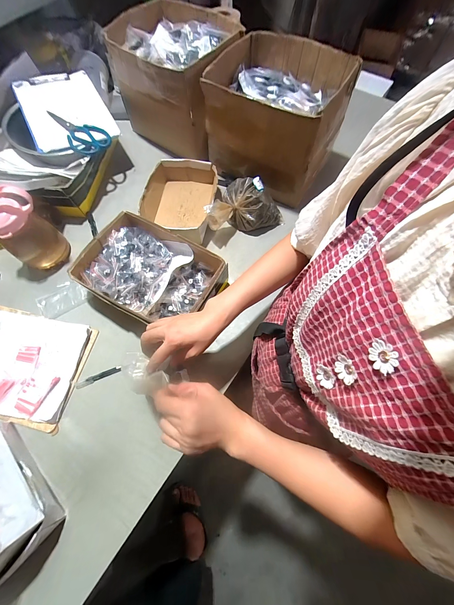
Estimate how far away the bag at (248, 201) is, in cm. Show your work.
Edges: (204, 208), (278, 208)
True span ≈ 20.0 cm
Apparent span = 278 - 204 = 74 px
Focal length ≈ 230 px
Distance from the camera = focal length × true span / apparent span = 230 × 20.0 / 74 = 62.2 cm
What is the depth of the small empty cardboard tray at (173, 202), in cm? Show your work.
Edges: (195, 159), (173, 234)
True span ≈ 21.9 cm
Apparent span = √((195 - 173)² + (234 - 159)²) = 78 px
Distance from the camera = focal length × true span / apparent span = 230 × 21.9 / 78 = 64.6 cm
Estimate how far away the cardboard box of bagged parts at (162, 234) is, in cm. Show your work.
Edges: (88, 243), (203, 306)
True span ≈ 30.9 cm
Apparent span = √((203 - 88)² + (306 - 243)²) = 131 px
Distance from the camera = focal length × true span / apparent span = 230 × 30.9 / 131 = 54.3 cm
